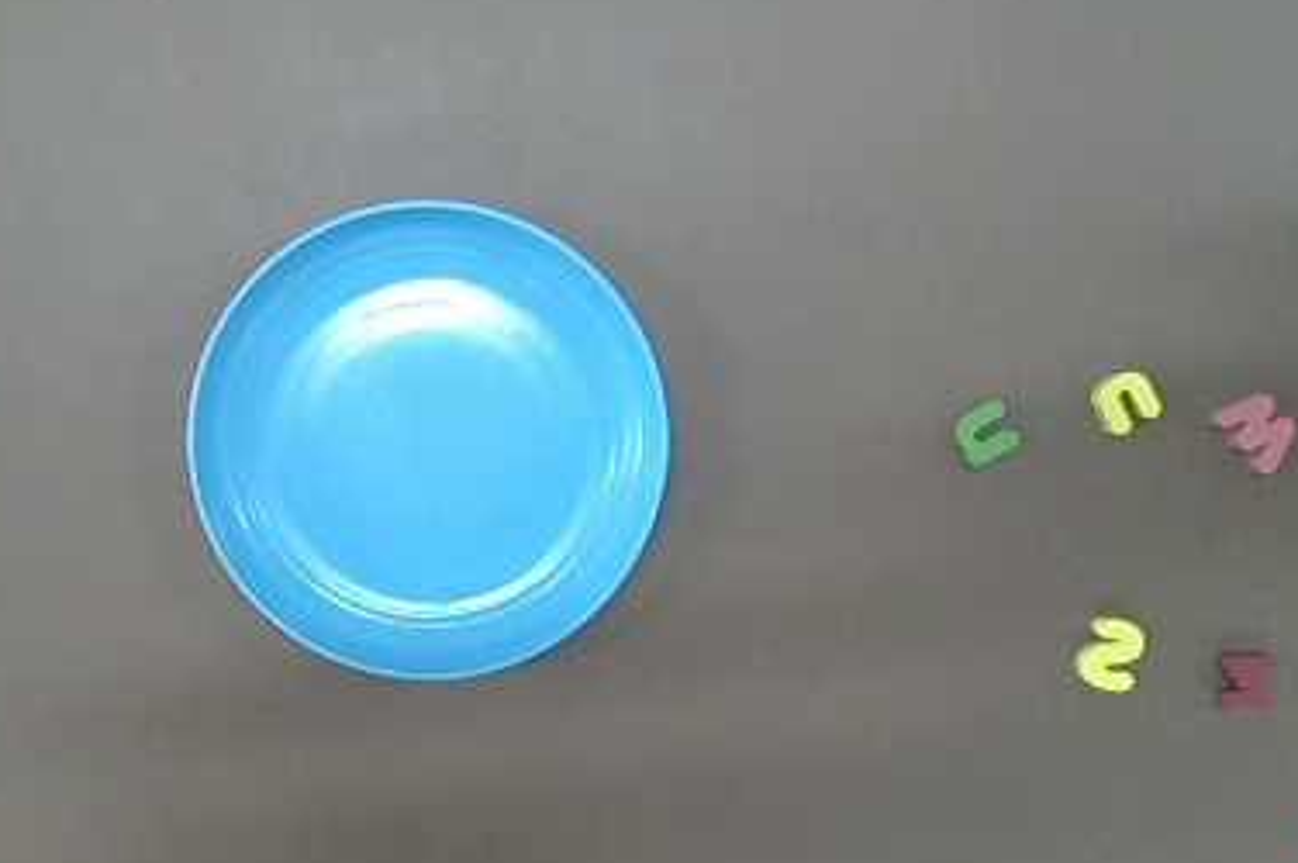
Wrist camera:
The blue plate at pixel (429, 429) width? 20 centimeters.
